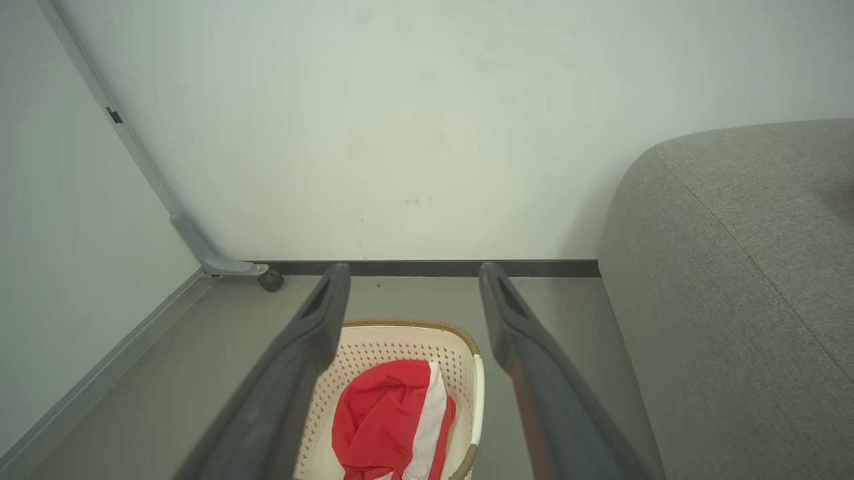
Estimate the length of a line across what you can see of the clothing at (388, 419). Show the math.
True size: about 19.4 cm
Edges: (333, 419), (454, 419)
Size in pixels = 454 - 333 = 121 px
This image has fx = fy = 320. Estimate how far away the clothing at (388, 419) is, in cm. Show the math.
Distance = focal length * true size / size in pixels = 320 * 19.4 / 121 = 51.3 cm
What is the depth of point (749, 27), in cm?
38.5
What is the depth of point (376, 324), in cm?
50.1
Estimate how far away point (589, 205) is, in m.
0.595
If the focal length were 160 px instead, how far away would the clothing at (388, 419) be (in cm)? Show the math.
Distance = focal length * true size / size in pixels = 160 * 19.4 / 121 = 25.7 cm
